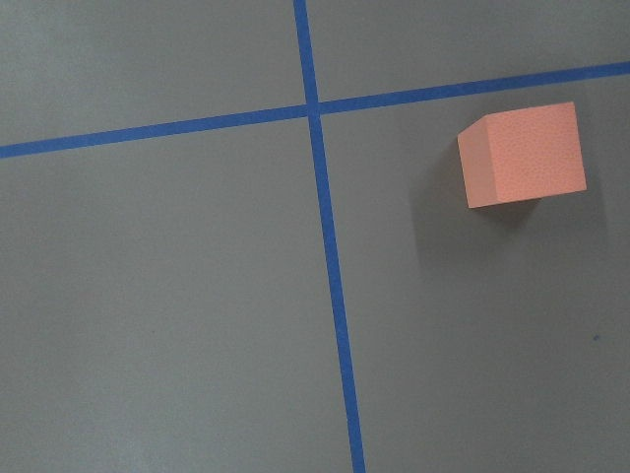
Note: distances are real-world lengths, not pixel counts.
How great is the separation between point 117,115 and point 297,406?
0.927 feet

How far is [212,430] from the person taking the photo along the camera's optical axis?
1.249ft

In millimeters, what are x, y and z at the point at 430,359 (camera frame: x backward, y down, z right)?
(-375, 99, 95)

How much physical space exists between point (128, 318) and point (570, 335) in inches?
14.33

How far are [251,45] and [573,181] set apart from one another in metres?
0.26

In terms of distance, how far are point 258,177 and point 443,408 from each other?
24.3 centimetres

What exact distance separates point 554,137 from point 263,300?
0.807 ft

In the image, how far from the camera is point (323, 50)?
37.2cm

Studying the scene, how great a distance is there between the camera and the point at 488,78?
1.213 feet

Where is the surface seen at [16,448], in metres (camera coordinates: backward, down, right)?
(-0.385, 0.179, -0.254)

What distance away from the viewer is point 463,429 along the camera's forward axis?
0.38 meters

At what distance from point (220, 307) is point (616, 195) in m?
0.34

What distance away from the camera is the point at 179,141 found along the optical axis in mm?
376

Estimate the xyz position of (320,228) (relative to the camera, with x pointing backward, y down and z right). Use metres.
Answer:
(-0.375, -0.009, 0.004)

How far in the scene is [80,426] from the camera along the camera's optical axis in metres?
0.38

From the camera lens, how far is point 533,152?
1.004 feet

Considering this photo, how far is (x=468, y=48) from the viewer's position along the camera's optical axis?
0.37 meters

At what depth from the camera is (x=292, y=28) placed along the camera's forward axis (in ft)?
1.22
